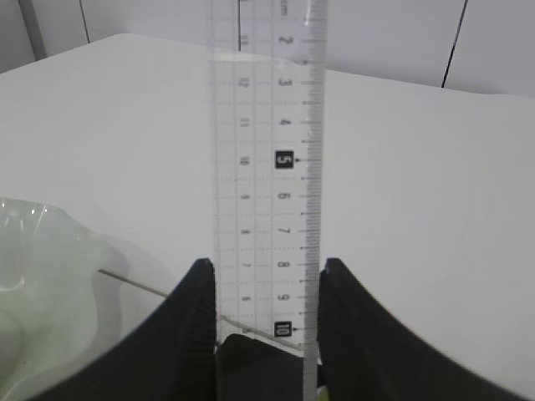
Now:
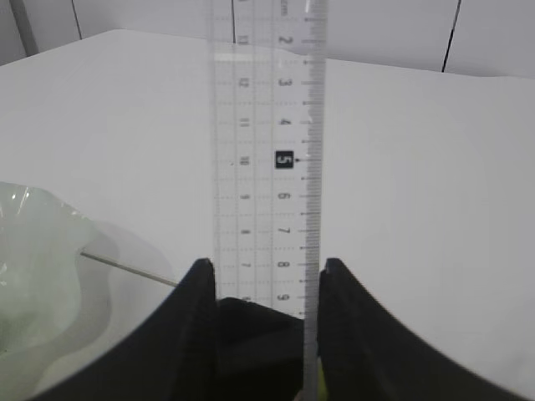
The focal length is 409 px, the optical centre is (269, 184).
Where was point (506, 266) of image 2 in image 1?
[494, 291]
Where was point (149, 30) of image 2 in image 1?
[156, 35]
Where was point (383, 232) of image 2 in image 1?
[379, 254]
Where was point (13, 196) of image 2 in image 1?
[33, 211]
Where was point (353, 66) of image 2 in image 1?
[355, 79]
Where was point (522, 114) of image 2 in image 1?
[517, 135]
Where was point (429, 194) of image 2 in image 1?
[424, 216]
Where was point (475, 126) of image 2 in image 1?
[471, 147]
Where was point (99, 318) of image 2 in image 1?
[111, 332]
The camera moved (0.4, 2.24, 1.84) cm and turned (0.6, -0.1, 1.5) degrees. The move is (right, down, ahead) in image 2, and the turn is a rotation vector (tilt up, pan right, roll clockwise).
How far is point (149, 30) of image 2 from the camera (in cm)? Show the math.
Same point in image 1: (156, 35)
Lens distortion: small
With the camera's turn undone = (156, 35) rotated by (-0.6, 0.1, -1.5) degrees = (153, 43)
Disparity in y = 43 - 30 = 13 px
Pixels from centre = 43 - 184 = -141 px
Depth = (focal length * move down - pixels from centre * move ahead) / disparity = (409 * 2.24 - (-141) * 1.84) / 13 = (916.16 - (-259.44)) / 13 = 1175.6 / 13 = 90.4 cm
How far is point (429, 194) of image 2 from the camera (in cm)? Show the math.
Same point in image 1: (424, 216)
Lens distortion: small
With the camera's turn undone = (424, 216) rotated by (-0.6, 0.1, -1.5) degrees = (426, 216)
Disparity in y = 216 - 194 = 22 px
Pixels from centre = 216 - 184 = 32 px
Depth = (focal length * move down - pixels from centre * move ahead) / disparity = (409 * 2.24 - 32 * 1.84) / 22 = (916.16 - 58.88) / 22 = 857.28 / 22 = 39.0 cm
